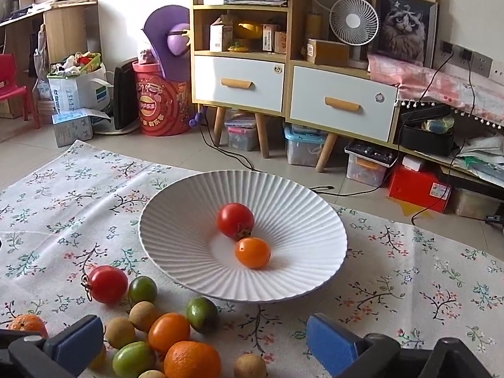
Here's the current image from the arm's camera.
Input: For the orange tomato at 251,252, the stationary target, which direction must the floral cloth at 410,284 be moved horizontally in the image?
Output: left
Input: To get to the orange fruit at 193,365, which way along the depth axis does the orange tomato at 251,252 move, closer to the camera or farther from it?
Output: closer
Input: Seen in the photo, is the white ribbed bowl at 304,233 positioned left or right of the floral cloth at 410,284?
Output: left
